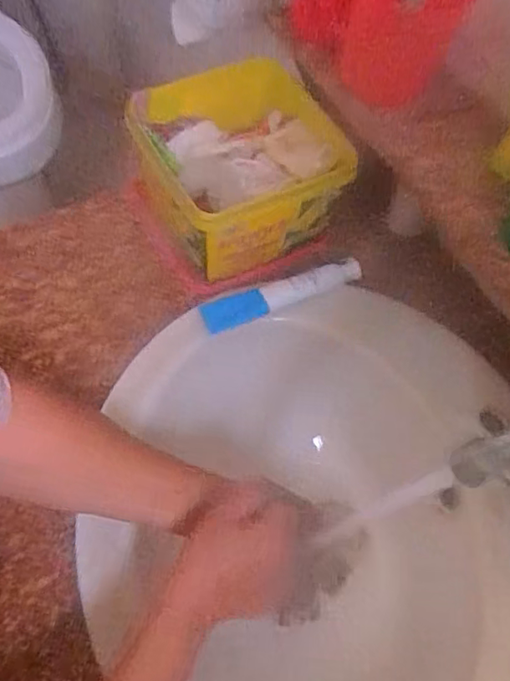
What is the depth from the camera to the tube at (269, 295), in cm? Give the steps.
Edge pixels: (201, 320), (360, 268)
Real size across the view ≈ 17.8 cm
Apparent size = √((360 − 201)² + (320 − 268)²) = 167 px
Focal length ≈ 580 px
Depth = focal length × real size ÷ apparent size = 580 × 17.8 ÷ 167 = 61.8 cm
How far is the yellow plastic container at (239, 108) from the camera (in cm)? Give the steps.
Edge pixels: (203, 71), (287, 253)
Real size across the view ≈ 21.9 cm
Apparent size = √((287 − 203)² + (253 − 71)²) = 200 px
Depth = focal length × real size ÷ apparent size = 580 × 21.9 ÷ 200 = 63.5 cm
